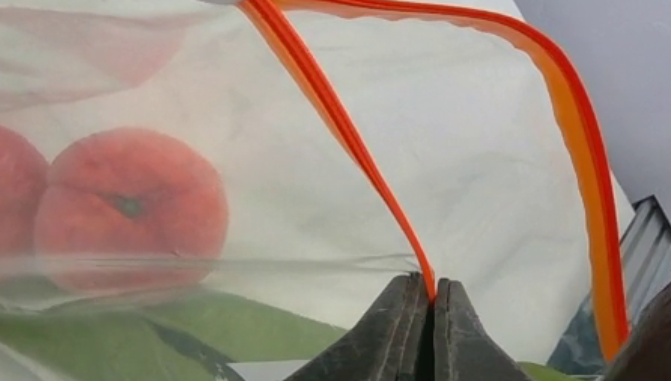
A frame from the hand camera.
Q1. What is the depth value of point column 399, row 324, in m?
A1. around 0.109 metres

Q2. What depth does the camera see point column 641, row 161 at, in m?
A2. around 0.770 metres

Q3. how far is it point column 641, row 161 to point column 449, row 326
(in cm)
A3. around 75.9 centimetres

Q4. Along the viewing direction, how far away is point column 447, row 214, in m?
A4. around 0.542 metres

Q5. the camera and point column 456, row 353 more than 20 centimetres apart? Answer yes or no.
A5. no

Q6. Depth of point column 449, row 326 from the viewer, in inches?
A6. around 4.2 inches

